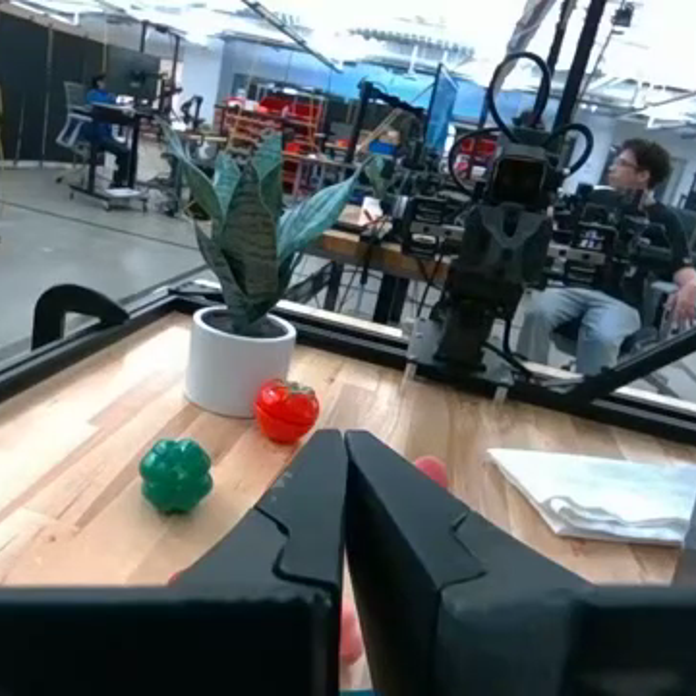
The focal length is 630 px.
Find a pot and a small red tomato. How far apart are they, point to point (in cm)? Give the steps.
Pot: pixel (234, 360), depth ~ 54.5 cm
Small red tomato: pixel (285, 405), depth ~ 51.6 cm
Offset across the image ~ 5.7 cm
Depth offset = 54.5 - 51.6 = 2.9 cm
Total distance = sqrt(offset across the image**2 + depth offset**2) = sqrt(5.7**2 + 2.9**2) = 6.4 cm
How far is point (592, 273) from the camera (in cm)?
55.0
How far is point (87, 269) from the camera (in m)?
4.258
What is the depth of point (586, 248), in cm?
56.5
